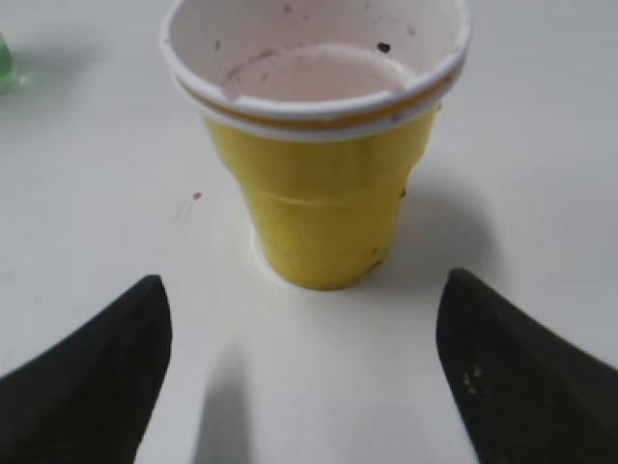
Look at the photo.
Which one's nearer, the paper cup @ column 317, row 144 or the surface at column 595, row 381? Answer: surface at column 595, row 381
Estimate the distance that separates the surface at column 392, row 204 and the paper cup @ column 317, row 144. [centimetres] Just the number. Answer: 4.7
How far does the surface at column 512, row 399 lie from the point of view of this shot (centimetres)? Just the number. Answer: 8.6
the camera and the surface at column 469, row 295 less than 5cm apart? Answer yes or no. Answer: No
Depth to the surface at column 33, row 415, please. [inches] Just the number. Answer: 2.5
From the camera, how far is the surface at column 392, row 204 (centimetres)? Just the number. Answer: 13.7
